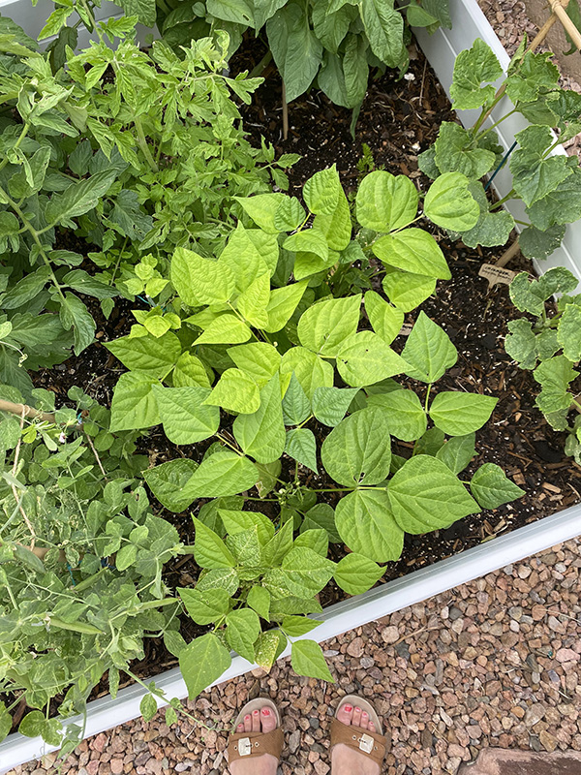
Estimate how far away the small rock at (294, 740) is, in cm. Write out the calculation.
Opposite edges: (294, 730), (294, 753)
Physical size ~ 5.9 cm
Size in the image = 753 - 730 = 23 px
Focal length ~ 610 px
Depth = focal length * physical size / size in the image = 610 * 5.9 / 23 = 156.5 cm
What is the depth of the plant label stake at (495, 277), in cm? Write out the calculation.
Opposite edges: (478, 271), (511, 281)
Physical size ~ 8.8 cm
Size in the image = sqrt((511 - 478)**2 + (281 - 271)**2) = 34 px
Depth = focal length * physical size / size in the image = 610 * 8.8 / 34 = 157.9 cm
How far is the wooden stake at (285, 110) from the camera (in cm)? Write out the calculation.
Opposite edges: (284, 82), (285, 140)
Physical size ~ 16.2 cm
Size in the image = sqrt((285 - 284)**2 + (140 - 82)**2) = 58 px
Depth = focal length * physical size / size in the image = 610 * 16.2 / 58 = 170.4 cm
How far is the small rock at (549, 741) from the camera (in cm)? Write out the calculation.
Opposite edges: (541, 730), (554, 750)
Physical size ~ 5.9 cm
Size in the image = sqrt((554 - 541)**2 + (750 - 730)**2) = 24 px
Depth = focal length * physical size / size in the image = 610 * 5.9 / 24 = 150.0 cm
